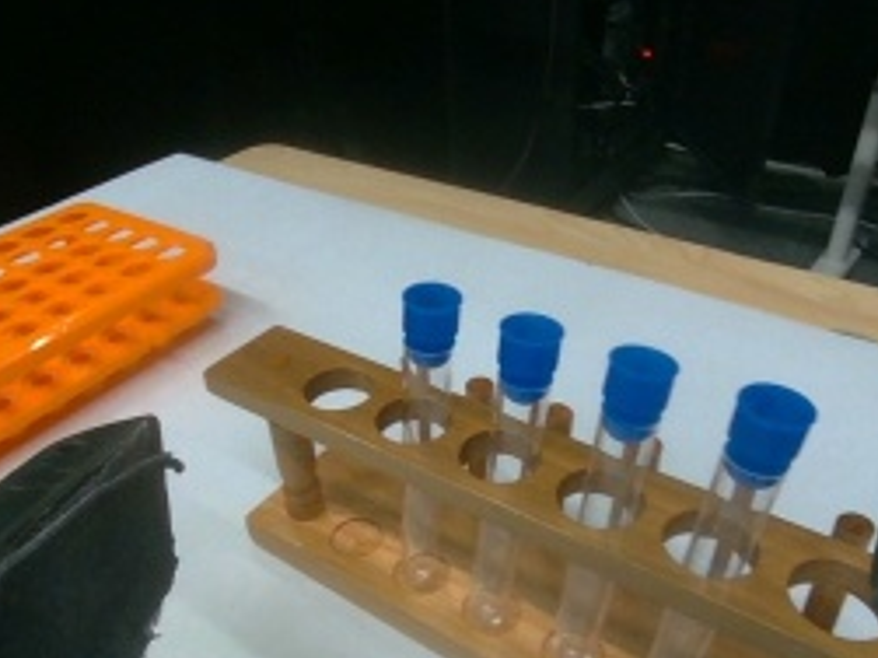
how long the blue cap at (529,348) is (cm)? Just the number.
2.3
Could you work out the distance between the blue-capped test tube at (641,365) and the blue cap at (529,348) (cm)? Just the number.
2.7
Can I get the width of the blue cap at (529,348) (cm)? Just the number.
1.5
